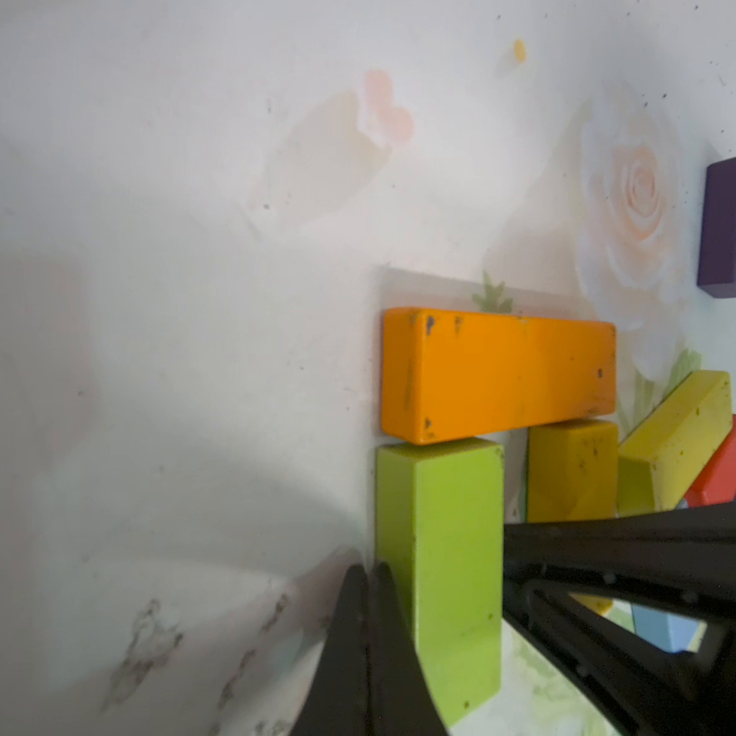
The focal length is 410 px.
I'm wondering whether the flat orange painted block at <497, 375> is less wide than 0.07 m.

Yes.

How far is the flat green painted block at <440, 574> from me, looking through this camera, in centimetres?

About 9.2 cm.

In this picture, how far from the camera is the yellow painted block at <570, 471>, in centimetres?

About 12.2 cm.

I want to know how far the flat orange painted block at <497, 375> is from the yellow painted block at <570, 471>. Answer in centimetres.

About 4.3 cm.

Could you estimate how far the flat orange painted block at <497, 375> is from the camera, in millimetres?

About 103 mm.

